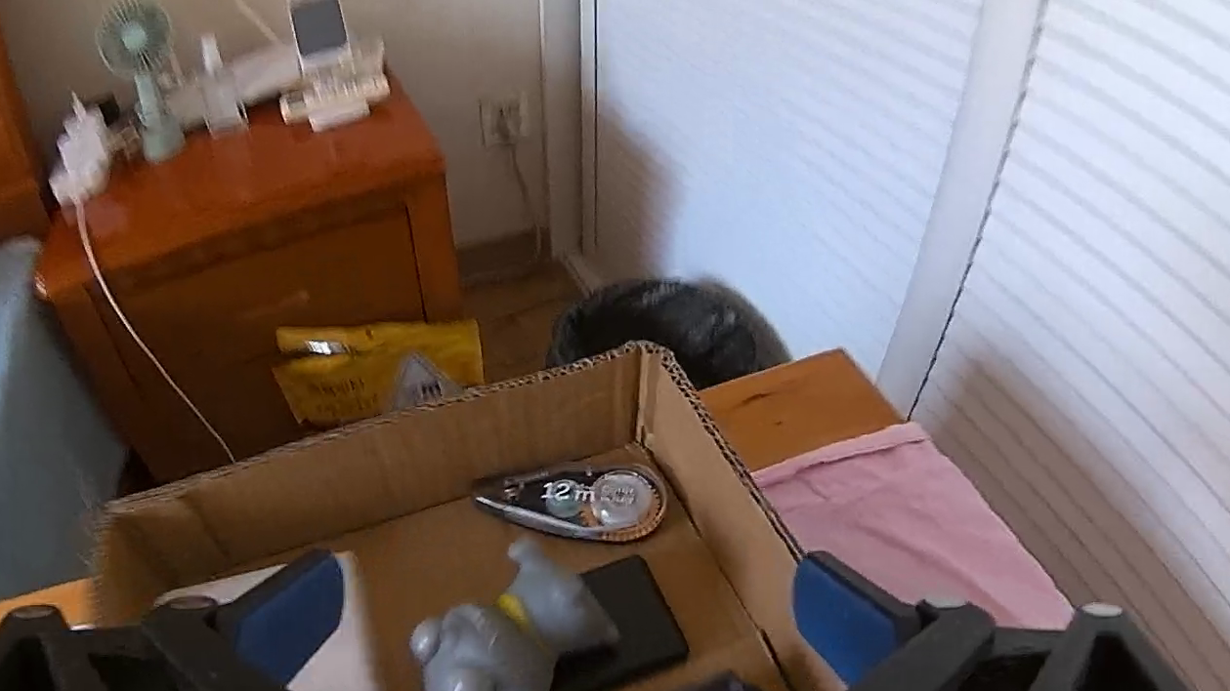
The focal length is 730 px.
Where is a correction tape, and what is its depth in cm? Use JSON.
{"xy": [577, 501], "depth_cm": 31.2}
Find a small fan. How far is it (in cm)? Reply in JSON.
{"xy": [138, 61], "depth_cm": 70.2}
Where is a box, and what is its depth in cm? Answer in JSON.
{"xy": [421, 442], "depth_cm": 29.6}
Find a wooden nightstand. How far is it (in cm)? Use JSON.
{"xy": [254, 239], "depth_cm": 70.5}
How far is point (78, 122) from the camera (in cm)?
69.6
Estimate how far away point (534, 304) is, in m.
1.324
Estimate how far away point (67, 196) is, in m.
0.702
